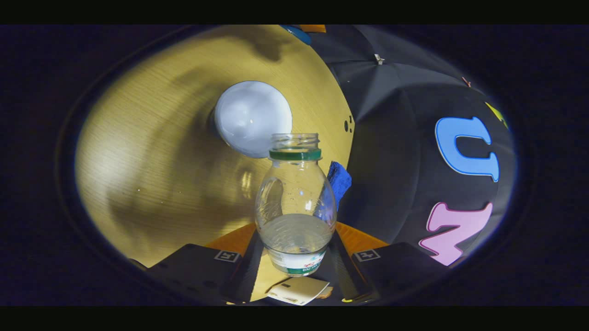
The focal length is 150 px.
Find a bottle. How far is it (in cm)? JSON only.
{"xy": [295, 200], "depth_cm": 9.3}
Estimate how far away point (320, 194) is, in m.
0.097
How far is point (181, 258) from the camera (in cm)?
5.9
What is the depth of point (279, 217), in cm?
9.6
